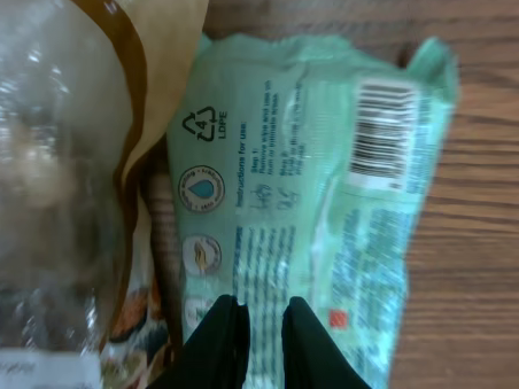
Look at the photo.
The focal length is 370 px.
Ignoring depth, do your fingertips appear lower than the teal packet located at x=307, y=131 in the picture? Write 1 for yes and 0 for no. 1
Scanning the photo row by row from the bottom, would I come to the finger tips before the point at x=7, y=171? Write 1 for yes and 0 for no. 1
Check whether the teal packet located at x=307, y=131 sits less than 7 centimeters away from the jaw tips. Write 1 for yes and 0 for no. 1
